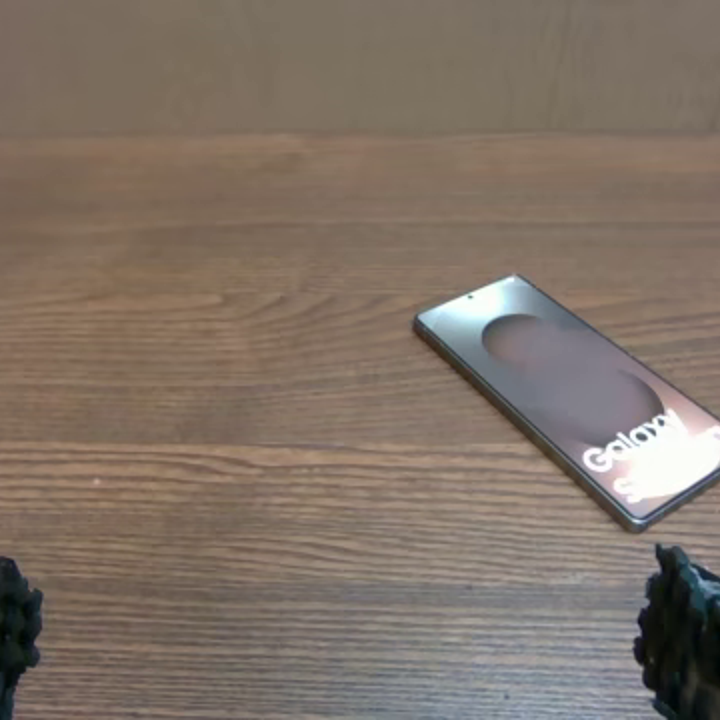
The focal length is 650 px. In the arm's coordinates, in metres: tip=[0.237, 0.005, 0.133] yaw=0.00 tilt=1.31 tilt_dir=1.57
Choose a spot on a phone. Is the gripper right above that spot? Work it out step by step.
Phone: at (631, 437)
Where the gripper would land: below the picture
Offset right in the picture: about 0.132 m
Offset up in the picture: about 0.155 m
Picture right, in the arm's axes = (cos(yaw), sin(yaw)) = (cos(0.00), sin(0.00)) = (1.000, 0.000)
Picture up, in the arm's axes = (-sin(yaw), cos(yaw)) = (0.000, 1.000)
Move = offset right * picture right + offset up * picture up = 0.132 * (1.000, 0.000) + 0.155 * (0.000, 1.000) = (0.132, 0.155) m
Target = tip + move = (0.237, 0.005) + (0.132, 0.155) = (0.369, 0.160) m
Length of the move = sqrt(0.132^2 + 0.155^2) = 0.204 m
Lined up (within 0.02 m)? 0.204 >= 0.02, so no
